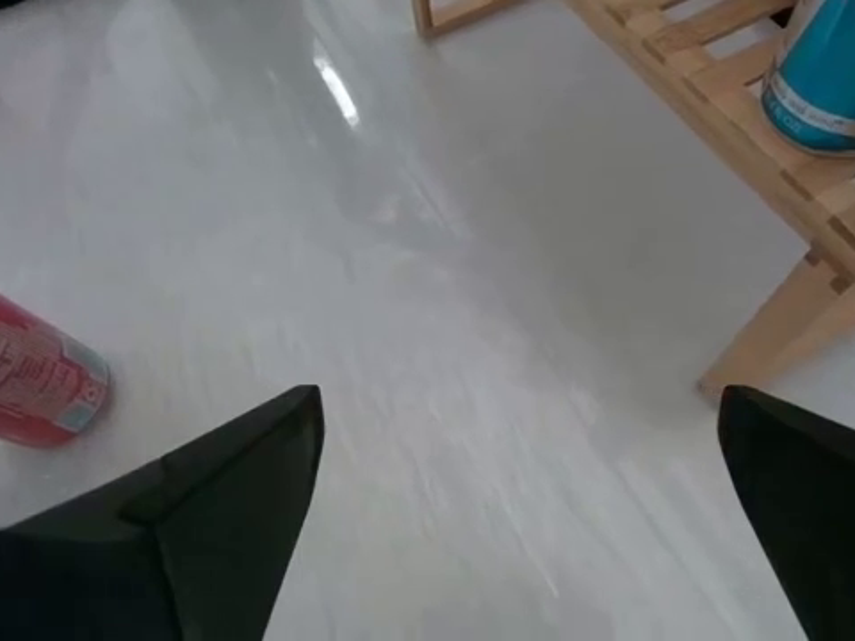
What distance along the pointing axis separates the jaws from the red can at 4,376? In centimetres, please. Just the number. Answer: 16.1
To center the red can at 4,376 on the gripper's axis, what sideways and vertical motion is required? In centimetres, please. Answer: left: 24.3; down: 7.1
